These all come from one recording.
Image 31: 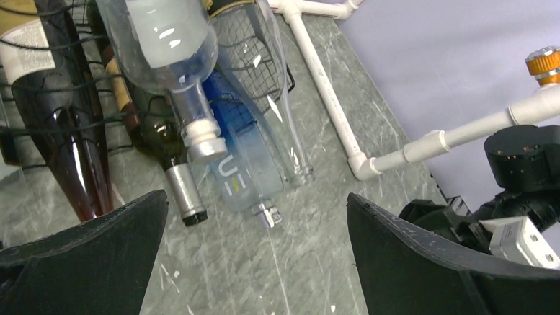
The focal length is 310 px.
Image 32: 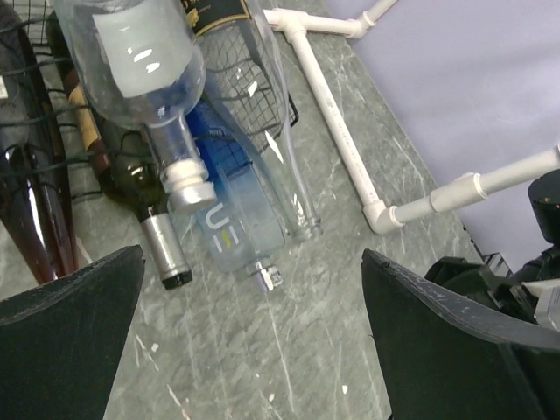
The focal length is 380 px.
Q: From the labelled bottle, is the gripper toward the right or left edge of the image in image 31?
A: right
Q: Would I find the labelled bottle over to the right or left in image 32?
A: left
